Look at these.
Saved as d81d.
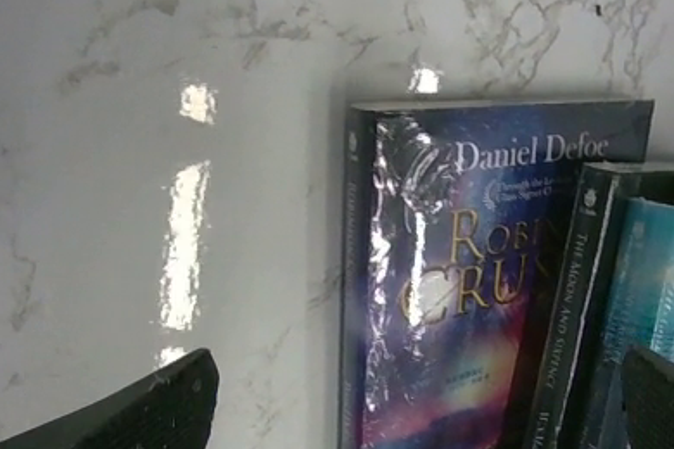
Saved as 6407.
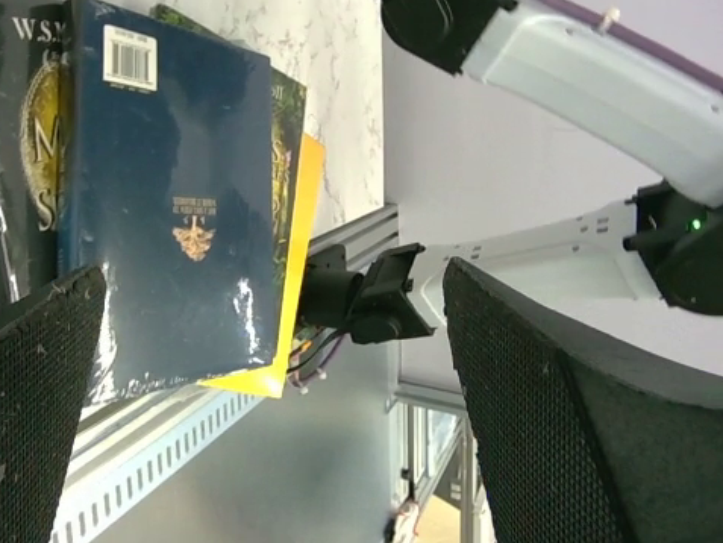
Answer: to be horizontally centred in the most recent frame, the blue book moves right.
